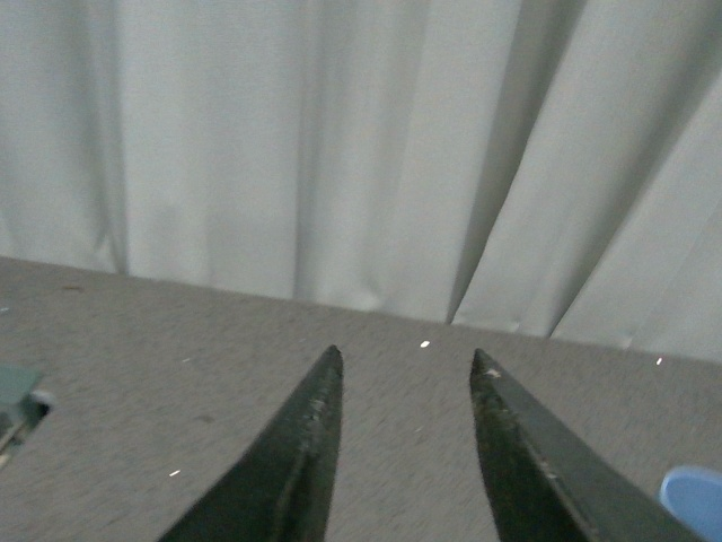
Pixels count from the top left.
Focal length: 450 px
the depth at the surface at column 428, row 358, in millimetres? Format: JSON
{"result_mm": 491}
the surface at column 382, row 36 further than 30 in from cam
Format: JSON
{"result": false}
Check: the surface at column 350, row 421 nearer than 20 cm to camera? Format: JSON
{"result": false}
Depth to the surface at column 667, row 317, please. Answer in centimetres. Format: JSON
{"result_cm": 55}
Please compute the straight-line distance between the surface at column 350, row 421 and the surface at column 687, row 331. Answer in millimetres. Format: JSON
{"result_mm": 450}
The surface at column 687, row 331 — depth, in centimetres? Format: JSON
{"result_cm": 56}
